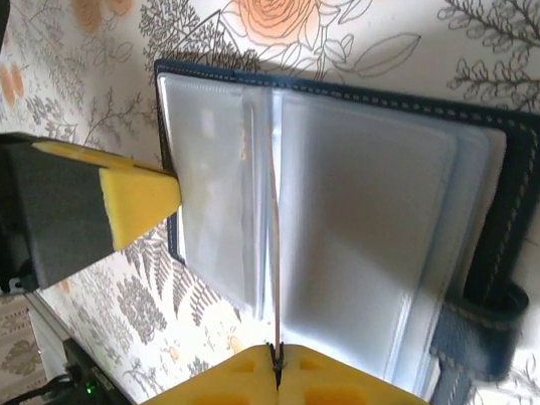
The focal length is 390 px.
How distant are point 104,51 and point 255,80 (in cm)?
12.5

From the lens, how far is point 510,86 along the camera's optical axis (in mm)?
89

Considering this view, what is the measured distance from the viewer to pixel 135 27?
0.634ft

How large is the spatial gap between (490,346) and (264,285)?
3.34 inches

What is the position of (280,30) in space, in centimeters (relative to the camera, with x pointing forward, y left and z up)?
(13.2, -0.3, 5.7)

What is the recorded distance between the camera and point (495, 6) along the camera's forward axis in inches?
3.45

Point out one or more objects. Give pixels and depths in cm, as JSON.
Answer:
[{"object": "tan card", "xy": [275, 226], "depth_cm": 13.9}]

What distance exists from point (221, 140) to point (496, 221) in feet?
0.318

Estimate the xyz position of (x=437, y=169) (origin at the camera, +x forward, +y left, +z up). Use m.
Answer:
(0.095, -0.041, 0.008)

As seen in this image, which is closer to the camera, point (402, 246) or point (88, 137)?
point (402, 246)

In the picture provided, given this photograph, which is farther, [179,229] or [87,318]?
[87,318]

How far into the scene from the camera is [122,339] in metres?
0.327

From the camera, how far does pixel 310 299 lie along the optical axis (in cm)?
14.0

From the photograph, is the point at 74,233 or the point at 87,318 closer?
the point at 74,233

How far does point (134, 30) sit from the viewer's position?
195mm

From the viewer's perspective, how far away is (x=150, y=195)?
17.2 centimetres

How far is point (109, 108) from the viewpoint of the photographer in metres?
0.236
